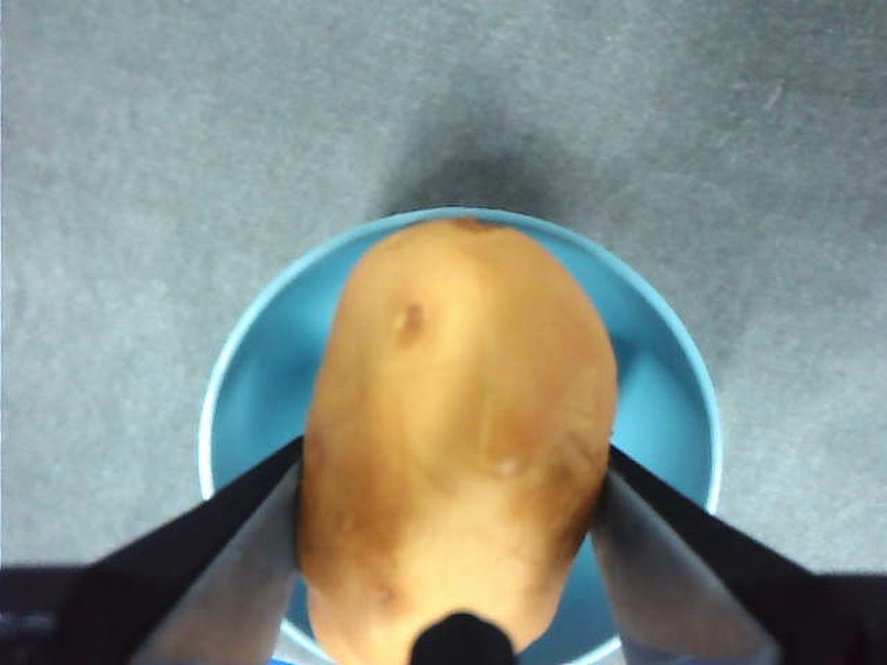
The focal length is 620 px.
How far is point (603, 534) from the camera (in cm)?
11.5
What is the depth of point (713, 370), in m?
0.197
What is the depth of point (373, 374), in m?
0.097
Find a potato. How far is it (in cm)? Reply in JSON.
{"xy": [463, 405], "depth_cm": 9.1}
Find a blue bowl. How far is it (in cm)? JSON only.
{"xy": [259, 388], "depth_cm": 15.5}
